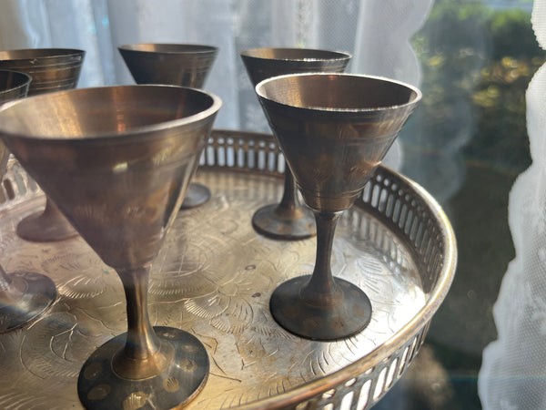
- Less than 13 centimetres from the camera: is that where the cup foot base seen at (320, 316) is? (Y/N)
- N
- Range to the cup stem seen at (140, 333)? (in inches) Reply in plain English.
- The cup stem seen at (140, 333) sits 8.3 inches from the camera.
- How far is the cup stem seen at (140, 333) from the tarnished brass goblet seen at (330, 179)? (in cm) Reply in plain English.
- distance from the cup stem seen at (140, 333) to the tarnished brass goblet seen at (330, 179) is roughly 7.9 centimetres
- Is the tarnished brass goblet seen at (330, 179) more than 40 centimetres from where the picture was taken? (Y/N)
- N
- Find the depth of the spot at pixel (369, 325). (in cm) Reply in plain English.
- In this image, the depth of the spot at pixel (369, 325) is roughly 24.1 centimetres.
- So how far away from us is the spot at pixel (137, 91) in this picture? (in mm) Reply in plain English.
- From the lens, the spot at pixel (137, 91) is about 198 millimetres away.
